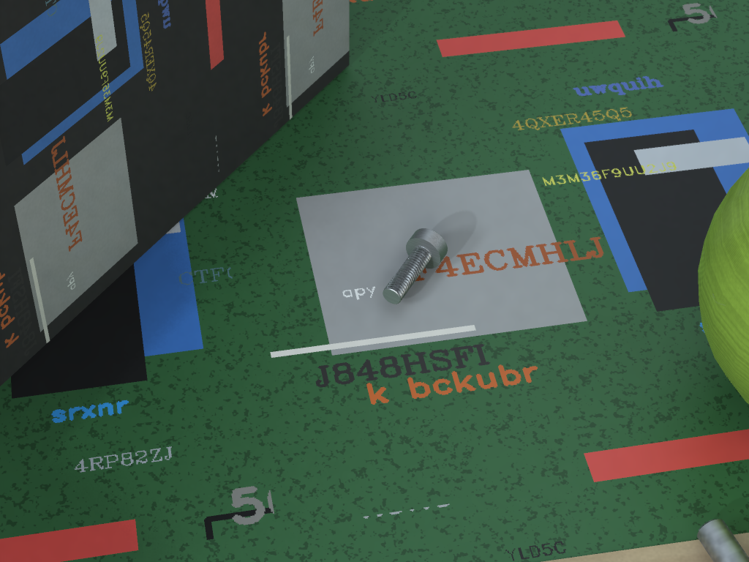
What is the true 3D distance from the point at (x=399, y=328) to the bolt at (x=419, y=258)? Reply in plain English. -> roughly 0.019 meters
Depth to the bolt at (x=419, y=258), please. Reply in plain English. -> Estimated at 0.385 meters.
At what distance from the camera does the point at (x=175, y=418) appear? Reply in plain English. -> Around 0.358 meters.
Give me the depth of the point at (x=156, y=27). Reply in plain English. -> It's roughly 0.359 meters from the lens.
